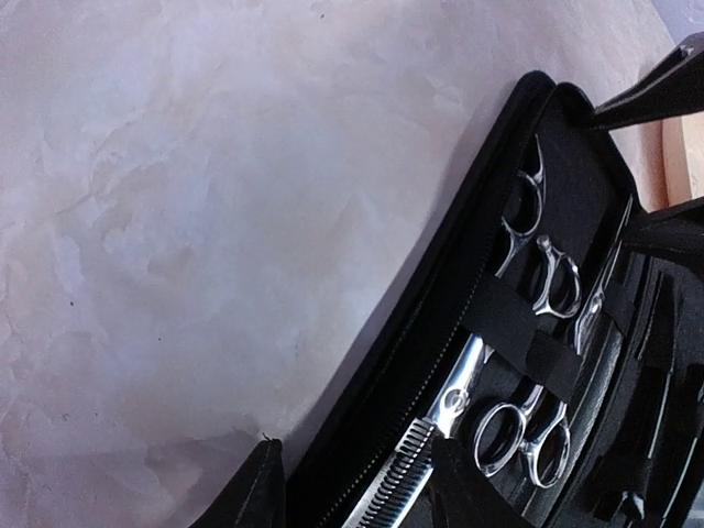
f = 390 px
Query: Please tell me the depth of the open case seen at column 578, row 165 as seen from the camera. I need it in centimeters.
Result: 15.5 centimeters.
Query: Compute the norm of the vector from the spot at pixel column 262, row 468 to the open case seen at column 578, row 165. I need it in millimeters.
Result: 172 millimeters.
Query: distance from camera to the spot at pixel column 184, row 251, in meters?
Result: 0.091 meters.
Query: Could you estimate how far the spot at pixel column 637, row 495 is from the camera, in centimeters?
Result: 14.3 centimeters.
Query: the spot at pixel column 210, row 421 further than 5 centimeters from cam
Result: Yes.
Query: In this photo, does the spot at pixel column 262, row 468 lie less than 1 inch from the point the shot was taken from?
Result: No.
